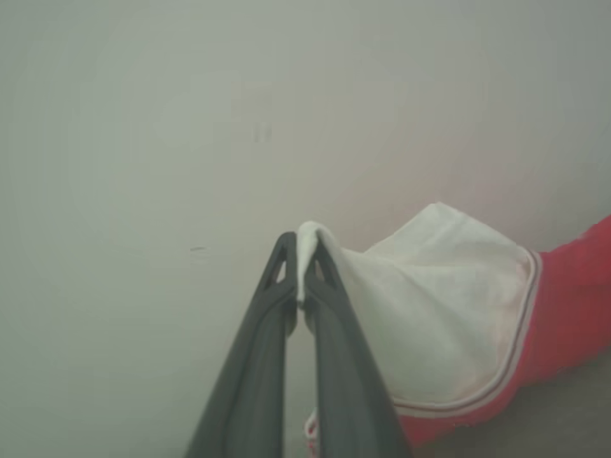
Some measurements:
Q: Tell me the distance between the camera and the point at 55,163. Give it in meters. Digits only.
A: 0.297
Q: Judging from the image, how far is the point at 55,163 from the point at 275,51 (meters)? Digits only.
A: 0.238
Q: distance from camera to the point at 436,105 (meters)? Digits only.
A: 0.323
Q: Work out how far the point at 392,139 is from the point at 436,105. Give it in meters. Digits only.
A: 0.059
Q: depth of the point at 392,139
Give it in meters. Digits only.
A: 0.328
Q: At what distance from the camera does the point at 20,308 appear (meters)? Digits only.
A: 0.340
Q: What's the depth to the point at 445,132 (meters)? Digits only.
A: 0.333
